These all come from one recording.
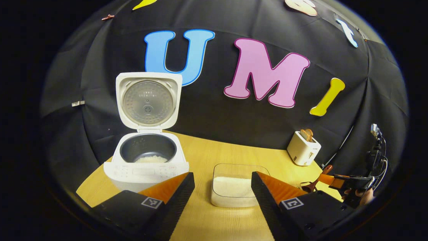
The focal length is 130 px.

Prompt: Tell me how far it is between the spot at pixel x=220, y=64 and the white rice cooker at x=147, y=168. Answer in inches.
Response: 18.8 in.

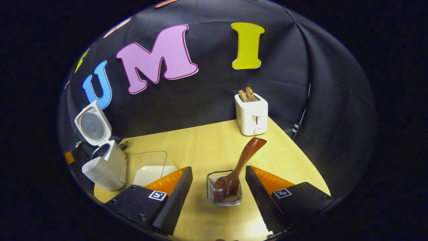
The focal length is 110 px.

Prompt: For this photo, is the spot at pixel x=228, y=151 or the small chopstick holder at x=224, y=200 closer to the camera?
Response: The small chopstick holder at x=224, y=200.

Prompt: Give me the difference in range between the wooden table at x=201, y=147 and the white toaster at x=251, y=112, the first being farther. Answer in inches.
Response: 2.7 in.

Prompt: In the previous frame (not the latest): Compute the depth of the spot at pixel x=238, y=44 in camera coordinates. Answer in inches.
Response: 15.6 in.

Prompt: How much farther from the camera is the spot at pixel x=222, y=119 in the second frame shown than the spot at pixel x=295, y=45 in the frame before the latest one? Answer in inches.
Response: 11.0 in.

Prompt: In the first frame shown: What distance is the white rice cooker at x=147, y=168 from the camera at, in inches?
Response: 9.2 in.

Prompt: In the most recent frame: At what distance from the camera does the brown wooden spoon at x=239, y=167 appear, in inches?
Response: 7.6 in.

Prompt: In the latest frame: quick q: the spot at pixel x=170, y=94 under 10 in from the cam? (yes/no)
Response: No.

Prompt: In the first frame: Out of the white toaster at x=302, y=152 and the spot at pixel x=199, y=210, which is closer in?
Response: The spot at pixel x=199, y=210.

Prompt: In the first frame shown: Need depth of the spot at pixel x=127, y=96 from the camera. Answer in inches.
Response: 14.0 in.

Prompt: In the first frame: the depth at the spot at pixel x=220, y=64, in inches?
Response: 18.1 in.

